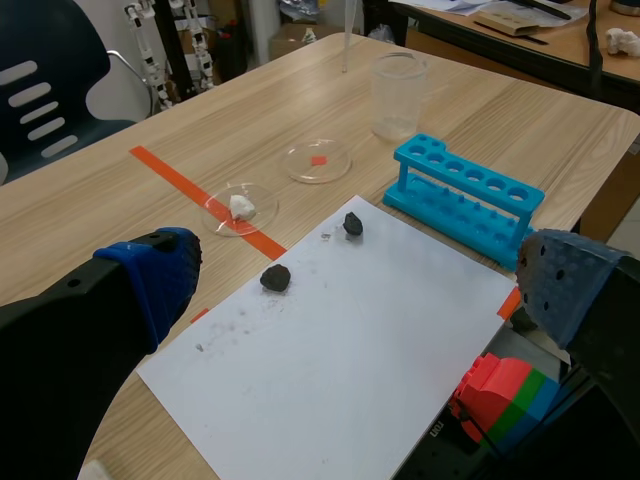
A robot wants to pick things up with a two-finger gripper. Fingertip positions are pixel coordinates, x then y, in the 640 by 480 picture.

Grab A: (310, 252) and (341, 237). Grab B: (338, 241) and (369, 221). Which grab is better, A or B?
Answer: B

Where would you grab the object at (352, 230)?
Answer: [[338, 237], [364, 221]]

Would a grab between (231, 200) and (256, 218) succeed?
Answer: Yes

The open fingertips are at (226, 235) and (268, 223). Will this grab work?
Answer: No

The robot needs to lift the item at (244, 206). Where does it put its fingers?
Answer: [[223, 216], [263, 206]]

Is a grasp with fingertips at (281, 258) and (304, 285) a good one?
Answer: No

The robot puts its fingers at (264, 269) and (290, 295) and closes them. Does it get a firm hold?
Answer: Yes

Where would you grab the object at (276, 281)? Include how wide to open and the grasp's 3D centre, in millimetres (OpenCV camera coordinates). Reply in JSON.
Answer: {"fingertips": [[255, 267], [301, 294]], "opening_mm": 60, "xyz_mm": [-45, 33, 390]}

